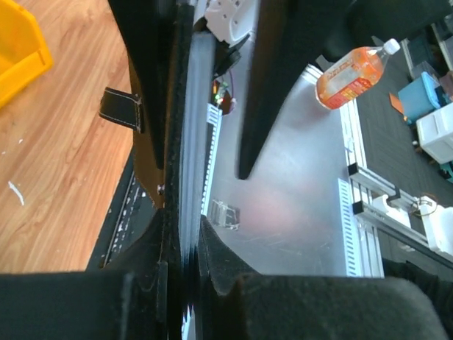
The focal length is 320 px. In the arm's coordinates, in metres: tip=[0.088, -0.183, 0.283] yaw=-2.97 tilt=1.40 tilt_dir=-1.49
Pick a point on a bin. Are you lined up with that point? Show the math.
Bin: at (5, 77)
Going straight down, the gripper lands at: (185, 219)
Offset right in the image ~ -0.132 m
Offset up in the image ~ 0.233 m
Image right, in the arm's axes = (cos(yaw), sin(yaw)) = (cos(-2.97), sin(-2.97)) = (-0.985, -0.171)
Image up, in the arm's axes = (-sin(yaw), cos(yaw)) = (0.171, -0.985)
Move = offset right * image right + offset up * image up = -0.132 * (-0.985, -0.171) + 0.233 * (0.171, -0.985) = (0.170, -0.207) m
Goal = tip + move = (0.088, -0.183) + (0.170, -0.207) = (0.258, -0.390) m
Length of the move = sqrt(0.170**2 + (-0.207)**2) = 0.268 m
Lined up (within 0.02 m)? 0.268 >= 0.02, so no
